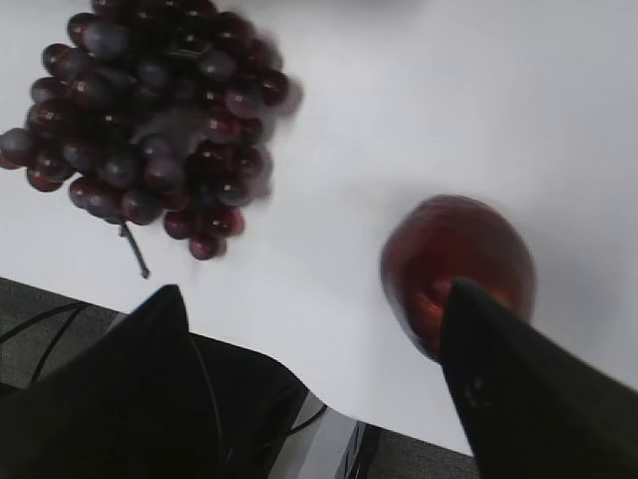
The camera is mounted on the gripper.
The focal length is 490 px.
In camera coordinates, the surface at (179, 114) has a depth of 10 inches.
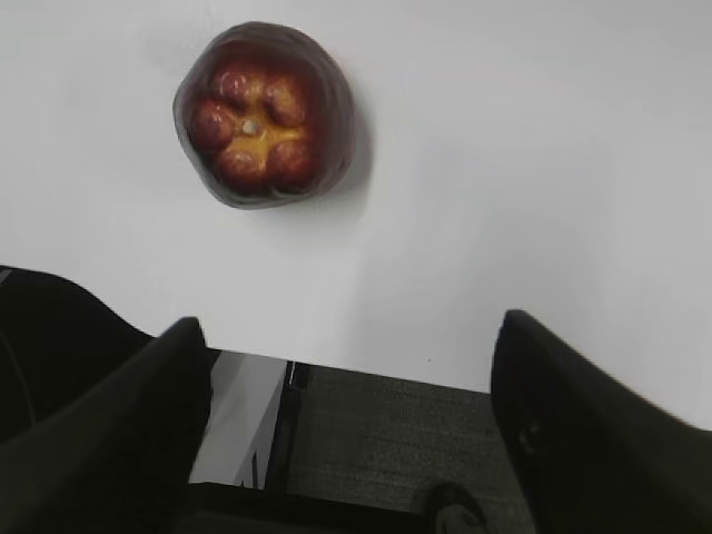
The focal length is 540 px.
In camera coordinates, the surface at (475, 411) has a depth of 42 inches.
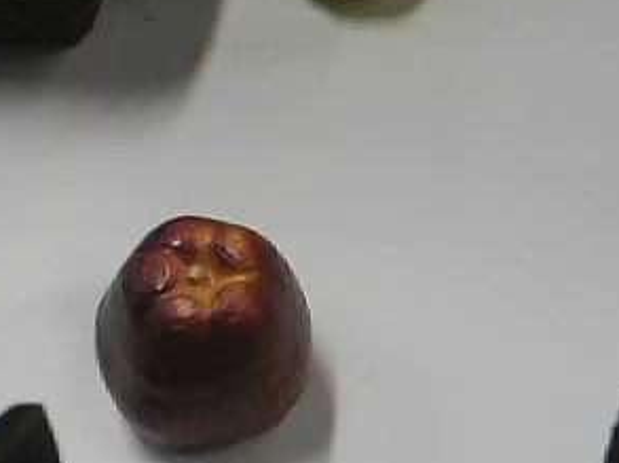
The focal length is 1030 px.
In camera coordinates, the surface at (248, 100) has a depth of 19 inches.
